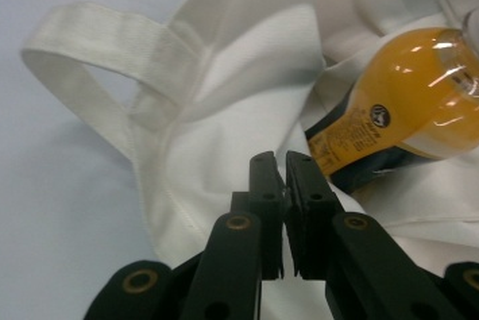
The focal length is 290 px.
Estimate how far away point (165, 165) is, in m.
0.166
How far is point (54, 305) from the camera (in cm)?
16.7
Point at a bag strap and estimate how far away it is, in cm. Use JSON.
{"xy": [55, 49], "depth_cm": 9.6}
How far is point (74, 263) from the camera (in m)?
0.176
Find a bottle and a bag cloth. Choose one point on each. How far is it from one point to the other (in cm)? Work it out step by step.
Bottle: at (416, 114), depth ≈ 11.4 cm
Bag cloth: at (226, 66), depth ≈ 16.4 cm
Offset across the image ≈ 8.6 cm
Depth offset = 16.4 − 11.4 = 5.0 cm
Straight-line distance = √(offset across the image² + depth offset²) = √(8.6² + 5.0²) = 9.9 cm
